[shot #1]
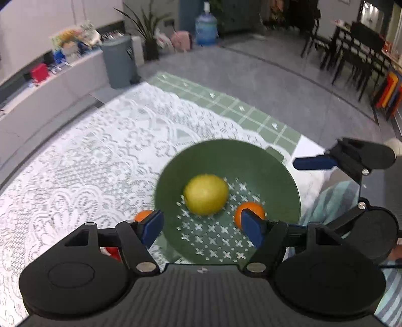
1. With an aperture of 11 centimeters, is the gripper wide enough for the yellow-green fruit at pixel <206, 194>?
Yes
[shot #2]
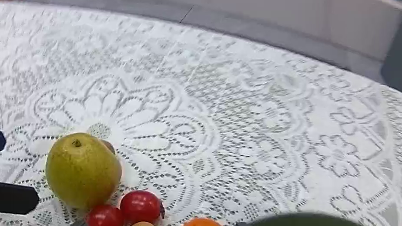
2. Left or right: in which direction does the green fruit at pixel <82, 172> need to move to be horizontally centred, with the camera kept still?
Right
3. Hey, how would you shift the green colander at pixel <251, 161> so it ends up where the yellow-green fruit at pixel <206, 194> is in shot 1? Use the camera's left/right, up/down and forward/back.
7.5 centimeters left, 4.8 centimeters down, 3.6 centimeters back
